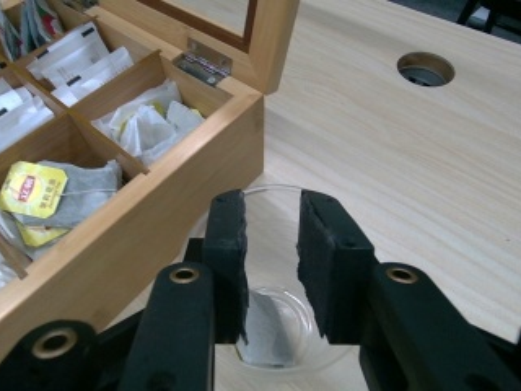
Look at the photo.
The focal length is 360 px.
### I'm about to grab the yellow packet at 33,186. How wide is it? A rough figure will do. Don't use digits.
Thirty-one millimetres

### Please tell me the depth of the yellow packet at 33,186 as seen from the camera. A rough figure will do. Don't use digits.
One hundred eighty-nine millimetres

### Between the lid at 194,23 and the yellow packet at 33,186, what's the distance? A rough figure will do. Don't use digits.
One hundred thirty-four millimetres

